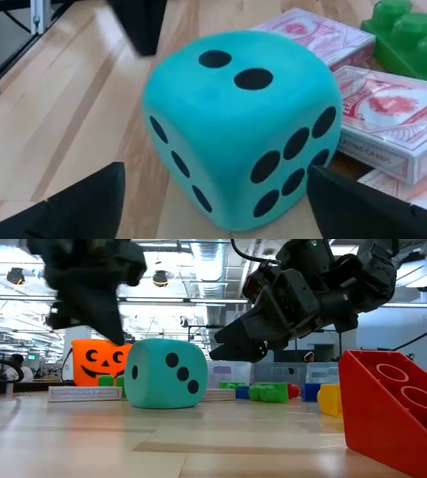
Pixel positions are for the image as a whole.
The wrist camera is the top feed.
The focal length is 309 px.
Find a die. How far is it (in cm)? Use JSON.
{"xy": [241, 128], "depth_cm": 12.2}
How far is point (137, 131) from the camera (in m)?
0.247
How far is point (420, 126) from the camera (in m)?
0.154
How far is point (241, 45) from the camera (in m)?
0.158
